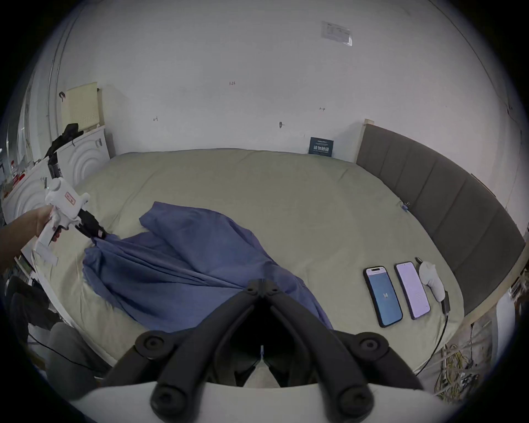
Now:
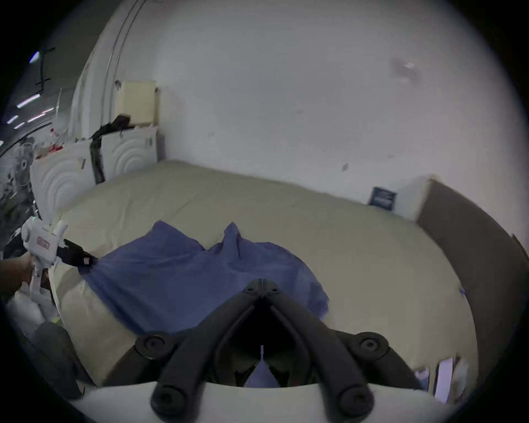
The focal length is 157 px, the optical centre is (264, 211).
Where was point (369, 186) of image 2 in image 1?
[306, 138]
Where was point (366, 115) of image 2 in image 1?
[295, 77]
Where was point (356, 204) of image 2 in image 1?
[297, 155]
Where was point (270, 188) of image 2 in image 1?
[216, 154]
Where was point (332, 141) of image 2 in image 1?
[265, 104]
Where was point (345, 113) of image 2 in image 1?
[275, 77]
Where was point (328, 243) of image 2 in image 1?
[266, 183]
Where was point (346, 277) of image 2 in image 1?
[282, 203]
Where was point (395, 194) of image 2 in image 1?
[332, 141]
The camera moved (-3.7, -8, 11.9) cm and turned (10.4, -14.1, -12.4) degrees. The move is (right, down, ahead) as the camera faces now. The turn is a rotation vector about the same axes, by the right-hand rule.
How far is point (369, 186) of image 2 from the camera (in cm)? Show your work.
Same point in image 1: (306, 138)
Lens distortion: too large to triangulate
Depth ~ 82.4 cm
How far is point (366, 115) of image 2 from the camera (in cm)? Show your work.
Same point in image 1: (295, 77)
Lens distortion: too large to triangulate
Depth ~ 66.7 cm
